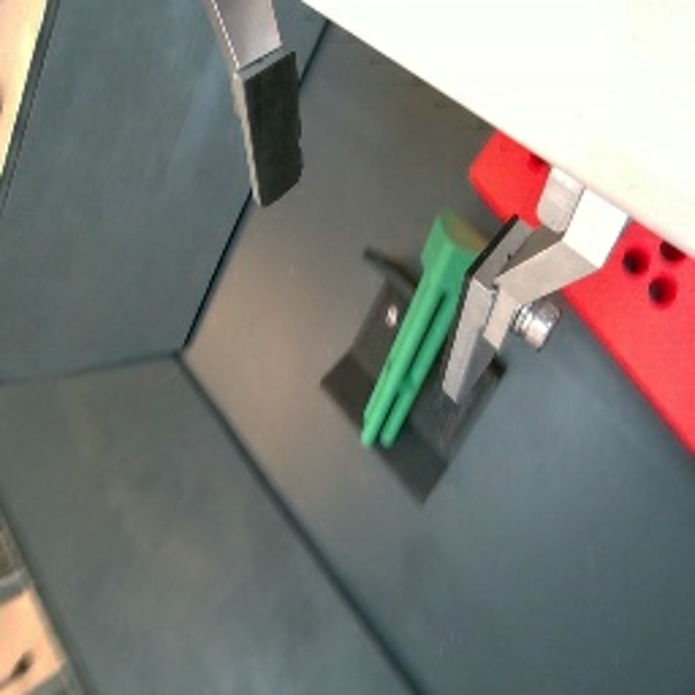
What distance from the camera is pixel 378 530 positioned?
15.84 inches

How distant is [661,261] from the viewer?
0.261 m

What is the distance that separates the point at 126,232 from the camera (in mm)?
444

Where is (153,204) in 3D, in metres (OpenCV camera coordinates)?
(-0.194, -0.112, 0.439)

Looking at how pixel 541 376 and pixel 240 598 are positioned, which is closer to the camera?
pixel 541 376

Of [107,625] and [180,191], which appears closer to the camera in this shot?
[107,625]

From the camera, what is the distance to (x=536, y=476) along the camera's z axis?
340mm

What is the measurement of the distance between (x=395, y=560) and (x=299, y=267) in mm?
233

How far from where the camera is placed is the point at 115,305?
0.470 metres

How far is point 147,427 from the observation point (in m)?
0.469

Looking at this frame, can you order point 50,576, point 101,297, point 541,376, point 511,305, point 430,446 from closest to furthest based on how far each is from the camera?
point 511,305 → point 541,376 → point 430,446 → point 50,576 → point 101,297

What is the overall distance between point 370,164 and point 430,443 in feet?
0.657

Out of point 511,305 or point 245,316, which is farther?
point 245,316

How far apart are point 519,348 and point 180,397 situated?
1.187 ft

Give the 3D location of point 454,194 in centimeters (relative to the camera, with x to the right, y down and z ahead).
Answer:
(9.9, -9.9, 36.3)

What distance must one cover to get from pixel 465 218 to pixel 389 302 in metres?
0.084

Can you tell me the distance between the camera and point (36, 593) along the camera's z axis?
39.6 cm

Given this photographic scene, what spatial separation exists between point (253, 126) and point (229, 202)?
0.325 meters

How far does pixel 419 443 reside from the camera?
1.210ft

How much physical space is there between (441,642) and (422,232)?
27.6 centimetres

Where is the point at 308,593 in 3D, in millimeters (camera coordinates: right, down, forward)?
(-31, 178, 409)

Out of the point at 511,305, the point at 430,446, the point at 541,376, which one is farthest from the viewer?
the point at 430,446

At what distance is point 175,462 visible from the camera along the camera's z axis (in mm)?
454
